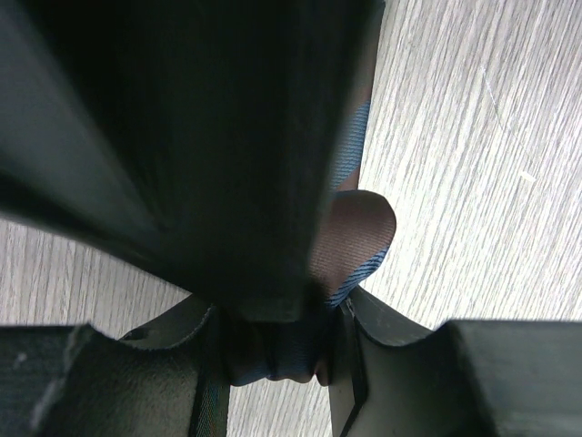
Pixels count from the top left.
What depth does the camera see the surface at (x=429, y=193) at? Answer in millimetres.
156 millimetres

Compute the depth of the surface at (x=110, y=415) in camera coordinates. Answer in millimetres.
40 millimetres

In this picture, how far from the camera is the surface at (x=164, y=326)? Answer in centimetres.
7.8 centimetres

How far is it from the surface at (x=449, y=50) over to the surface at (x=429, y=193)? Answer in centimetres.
5.9 centimetres

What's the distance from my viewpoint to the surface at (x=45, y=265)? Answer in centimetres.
15.0 centimetres

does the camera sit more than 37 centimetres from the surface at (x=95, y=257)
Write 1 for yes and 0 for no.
0

